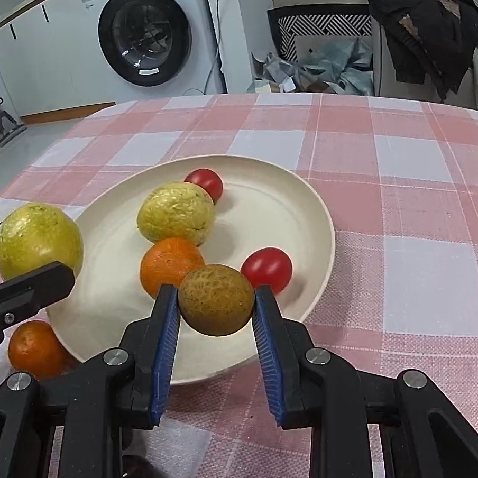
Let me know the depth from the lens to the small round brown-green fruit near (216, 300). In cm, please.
Close to 10.9 centimeters.

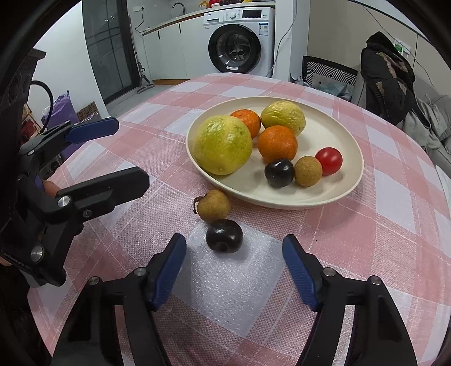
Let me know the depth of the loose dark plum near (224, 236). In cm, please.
Close to 11.0 centimeters.

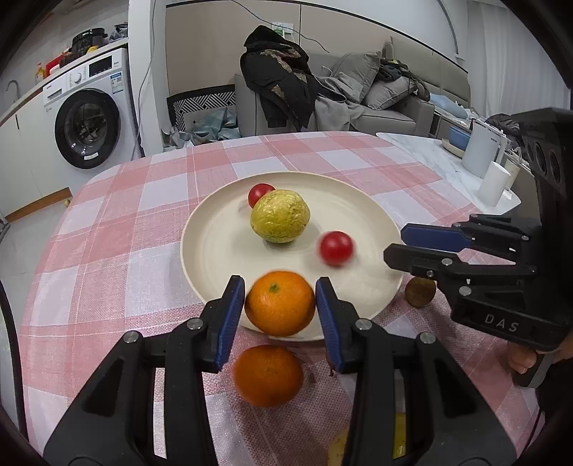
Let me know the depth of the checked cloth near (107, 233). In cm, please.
Close to 20.7 centimeters.

